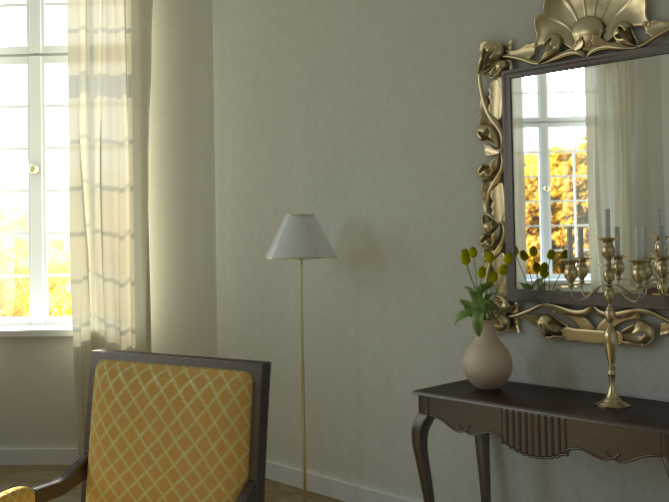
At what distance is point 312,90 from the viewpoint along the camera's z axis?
4982 mm

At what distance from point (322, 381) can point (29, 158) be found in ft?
8.45

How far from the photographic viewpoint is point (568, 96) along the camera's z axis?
3848 millimetres

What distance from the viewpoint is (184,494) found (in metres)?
2.57

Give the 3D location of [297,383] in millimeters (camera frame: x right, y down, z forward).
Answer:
(-218, 762, 5134)

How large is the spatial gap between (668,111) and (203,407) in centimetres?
220

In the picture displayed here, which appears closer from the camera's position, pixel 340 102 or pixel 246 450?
pixel 246 450

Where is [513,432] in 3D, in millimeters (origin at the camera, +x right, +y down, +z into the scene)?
(691, 702, 3535)

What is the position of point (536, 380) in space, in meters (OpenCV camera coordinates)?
(0.90, 0.58, 4.06)

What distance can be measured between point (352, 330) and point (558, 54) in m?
1.81

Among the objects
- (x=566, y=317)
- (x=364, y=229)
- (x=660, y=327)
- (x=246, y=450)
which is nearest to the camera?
(x=246, y=450)

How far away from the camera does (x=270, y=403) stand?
17.4 feet

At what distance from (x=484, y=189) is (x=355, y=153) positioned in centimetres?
86

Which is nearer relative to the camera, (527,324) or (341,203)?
(527,324)

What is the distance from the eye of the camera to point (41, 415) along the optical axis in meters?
5.62

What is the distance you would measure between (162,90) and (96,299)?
1.40 metres

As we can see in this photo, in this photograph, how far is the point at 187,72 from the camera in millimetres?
5591

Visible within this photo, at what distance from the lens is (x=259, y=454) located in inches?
99.0

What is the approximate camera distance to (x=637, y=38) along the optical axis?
3.68m

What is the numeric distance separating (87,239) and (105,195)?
0.32m

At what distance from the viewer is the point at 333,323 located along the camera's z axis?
492 centimetres

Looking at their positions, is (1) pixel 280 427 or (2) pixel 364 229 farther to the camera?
(1) pixel 280 427

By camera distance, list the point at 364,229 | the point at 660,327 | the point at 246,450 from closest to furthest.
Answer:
the point at 246,450 < the point at 660,327 < the point at 364,229
